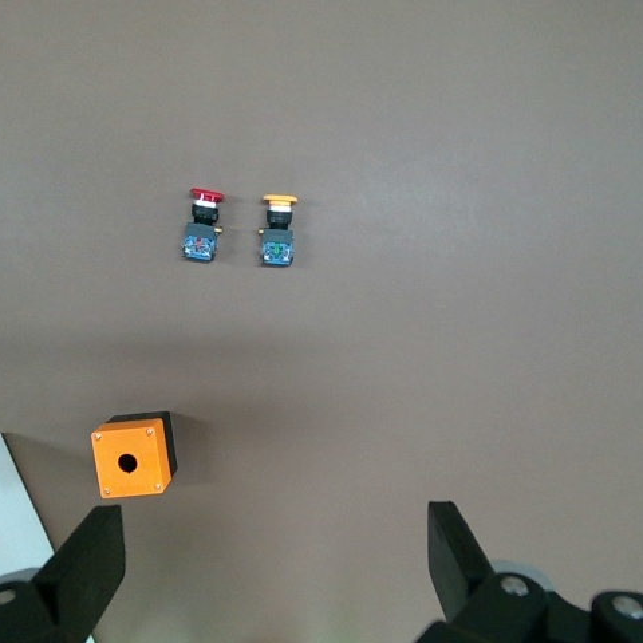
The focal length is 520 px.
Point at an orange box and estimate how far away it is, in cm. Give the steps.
Location: (133, 445)
Edge pixels: (95, 459), (175, 450)
Span in pixels = √((175 − 95)² + (459 − 450)²) = 81 px
True span ≈ 8.7 cm
Depth = focal length × true span ÷ span in pixels = 520 × 8.7 ÷ 81 = 55.9 cm
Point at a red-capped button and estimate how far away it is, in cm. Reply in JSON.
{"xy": [204, 194], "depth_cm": 56.8}
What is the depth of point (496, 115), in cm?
58.0
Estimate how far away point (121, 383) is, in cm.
62.4
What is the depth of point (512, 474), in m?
0.636
